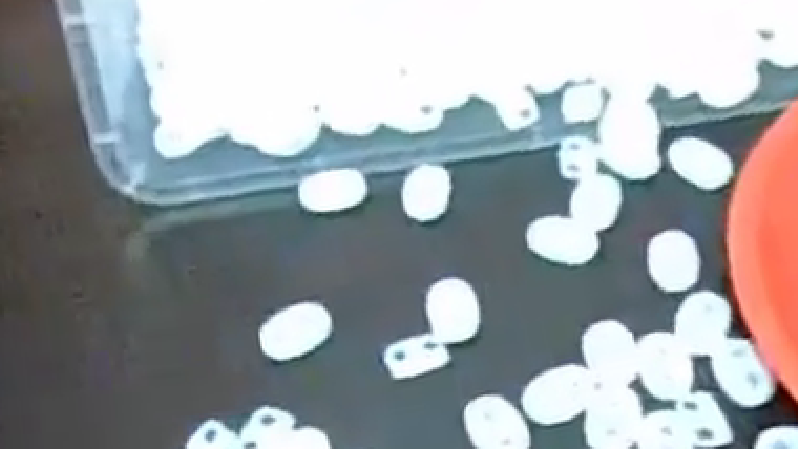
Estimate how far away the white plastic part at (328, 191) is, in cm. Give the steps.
Endpoints: (297, 197), (369, 187)
Real size ≈ 2.5 cm
Size in the image = √((369 − 297)² + (197 − 187)²) = 73 px
Focal length ≈ 1420 px
Depth = focal length × real size ÷ size in the image = 1420 × 2.5 ÷ 73 = 48.6 cm
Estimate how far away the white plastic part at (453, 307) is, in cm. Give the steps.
Endpoints: (453, 277), (453, 344)
Real size ≈ 2.1 cm
Size in the image = 344 − 277 = 67 px
Depth = focal length × real size ÷ size in the image = 1420 × 2.1 ÷ 67 = 44.5 cm
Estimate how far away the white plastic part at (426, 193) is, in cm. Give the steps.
Endpoints: (426, 164), (426, 223)
Real size ≈ 2.0 cm
Size in the image = 223 − 164 = 59 px
Depth = focal length × real size ÷ size in the image = 1420 × 2.0 ÷ 59 = 48.1 cm
